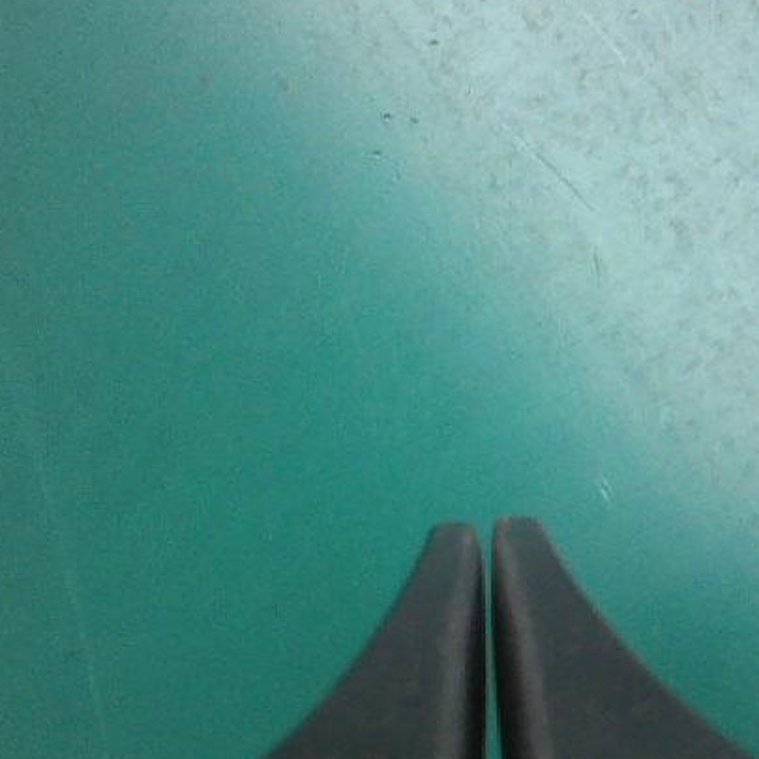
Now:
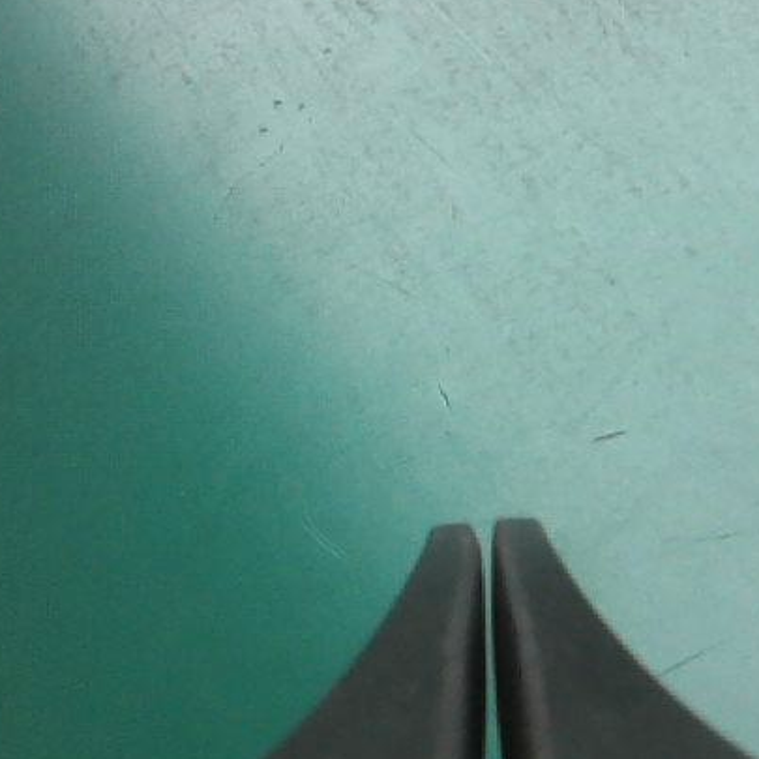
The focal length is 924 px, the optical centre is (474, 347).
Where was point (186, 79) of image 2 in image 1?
[281, 83]
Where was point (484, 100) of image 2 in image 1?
[619, 114]
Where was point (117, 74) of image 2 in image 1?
[204, 74]
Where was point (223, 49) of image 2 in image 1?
[315, 41]
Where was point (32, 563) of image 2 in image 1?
[231, 641]
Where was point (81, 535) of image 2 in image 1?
[270, 616]
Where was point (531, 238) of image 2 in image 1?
[684, 301]
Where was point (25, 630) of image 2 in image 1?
[238, 707]
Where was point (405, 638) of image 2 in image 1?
on the gripper
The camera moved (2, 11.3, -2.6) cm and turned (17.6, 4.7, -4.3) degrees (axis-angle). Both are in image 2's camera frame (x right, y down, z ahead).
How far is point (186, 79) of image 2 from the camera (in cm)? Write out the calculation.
Match in image 1: (281, 83)
Lens distortion: small
Corrected for the turn = (281, 83) rotated by (-17.6, -4.7, 4.3) degrees = (219, 355)
Disparity in y = 355 - 79 = 276 px
Pixels from centre = 355 - 347 = 8 px
Depth = (focal length × move down - pixels from centre × move ahead) / disparity = (924 × 11.3 - 8 × (-2.6)) / 276 = (10441.2 - (-20.8)) / 276 = 10462 / 276 = 37.9 cm
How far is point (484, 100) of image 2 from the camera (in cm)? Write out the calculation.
Match in image 1: (619, 114)
Lens distortion: small
Corrected for the turn = (619, 114) rotated by (-17.6, -4.7, 4.3) degrees = (545, 412)
Disparity in y = 412 - 100 = 312 px
Pixels from centre = 412 - 347 = 65 px
Depth = (focal length × move down - pixels from centre × move ahead) / disparity = (924 × 11.3 - 65 × (-2.6)) / 312 = (10441.2 - (-169)) / 312 = 10610.2 / 312 = 34.0 cm
